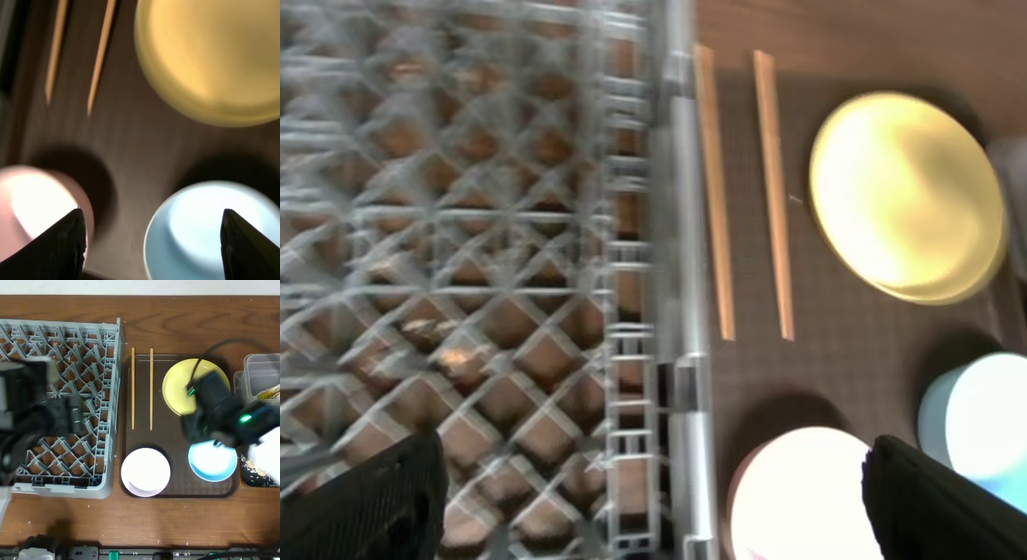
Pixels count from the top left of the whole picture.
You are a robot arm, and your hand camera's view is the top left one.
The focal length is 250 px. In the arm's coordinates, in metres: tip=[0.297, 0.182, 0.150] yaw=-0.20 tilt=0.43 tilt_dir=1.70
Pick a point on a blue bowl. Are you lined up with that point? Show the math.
Blue bowl: at (207, 226)
Where the gripper would land: (173, 171)
Error right in the image: about 0.033 m
Error up in the image: about -0.053 m
Image right, in the arm's axes = (cos(yaw), sin(yaw)) = (cos(-0.20), sin(-0.20)) = (0.980, -0.199)
Image up, in the arm's axes = (-sin(yaw), cos(yaw)) = (0.199, 0.980)
Move = error right * image right + error up * image up = 0.033 * (0.980, -0.199) + (-0.053) * (0.199, 0.980) = (0.022, -0.059) m
Goal = tip + move = (0.297, 0.182) + (0.022, -0.059) = (0.319, 0.123) m
Distance to move = sqrt(0.022^2 + (-0.059)^2) = 0.063 m
Lined up (within 0.02 m)? 0.063 >= 0.02, so no
